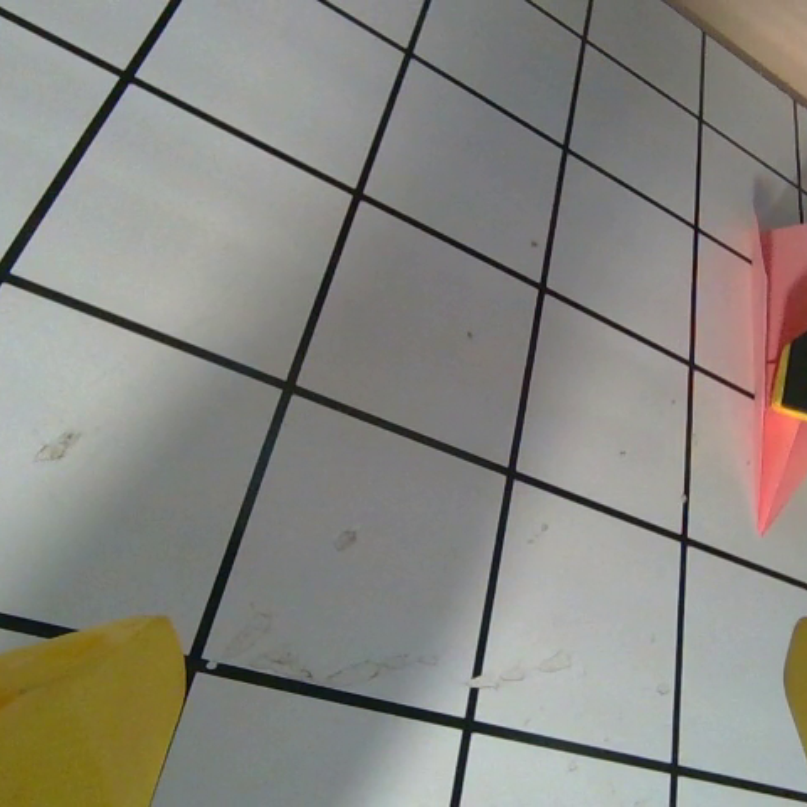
side offset from the jaws to the plane: 8 in to the right
the tiles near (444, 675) side relative to gripper (left/right): left
the tiles vertical misalignment, end effector frame: 5 in down
